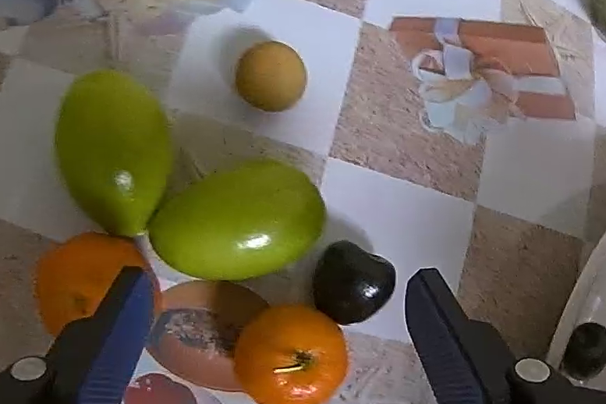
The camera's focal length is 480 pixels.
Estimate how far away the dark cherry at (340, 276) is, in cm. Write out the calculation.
Real size ≈ 2.8 cm
Edge pixels: (316, 260), (383, 306)
Size in the image = √((383 - 316)² + (306 - 260)²) = 81 px
Distance = focal length · real size / size in the image = 480 · 2.8 / 81 = 16.6 cm
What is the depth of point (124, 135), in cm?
13.9
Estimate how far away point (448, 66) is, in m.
0.197
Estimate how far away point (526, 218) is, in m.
0.188
